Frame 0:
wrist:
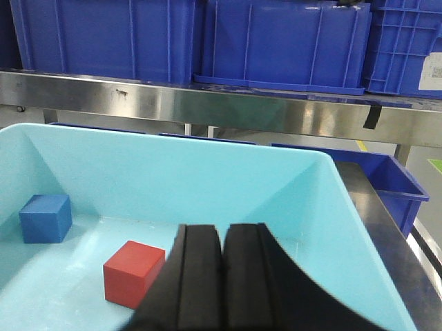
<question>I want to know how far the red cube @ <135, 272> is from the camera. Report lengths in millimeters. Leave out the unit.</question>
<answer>257</answer>
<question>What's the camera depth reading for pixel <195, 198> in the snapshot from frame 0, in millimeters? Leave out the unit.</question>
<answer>363</answer>
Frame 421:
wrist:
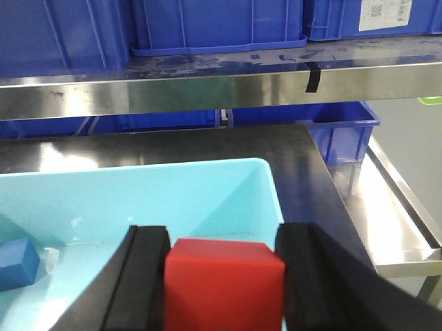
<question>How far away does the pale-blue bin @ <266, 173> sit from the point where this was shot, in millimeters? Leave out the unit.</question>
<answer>336</answer>
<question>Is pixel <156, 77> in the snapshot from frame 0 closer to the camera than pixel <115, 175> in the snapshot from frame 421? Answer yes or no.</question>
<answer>no</answer>
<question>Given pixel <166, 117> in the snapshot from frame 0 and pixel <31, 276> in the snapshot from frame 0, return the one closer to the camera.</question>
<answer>pixel <31, 276> in the snapshot from frame 0</answer>
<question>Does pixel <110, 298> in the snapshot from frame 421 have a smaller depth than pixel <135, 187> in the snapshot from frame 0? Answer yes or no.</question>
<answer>yes</answer>
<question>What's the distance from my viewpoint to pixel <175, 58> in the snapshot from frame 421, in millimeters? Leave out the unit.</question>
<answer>667</answer>
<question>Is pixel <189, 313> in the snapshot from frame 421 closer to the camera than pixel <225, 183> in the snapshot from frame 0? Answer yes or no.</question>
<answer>yes</answer>
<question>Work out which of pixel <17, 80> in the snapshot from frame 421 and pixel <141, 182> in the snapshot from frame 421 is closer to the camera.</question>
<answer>pixel <141, 182> in the snapshot from frame 421</answer>
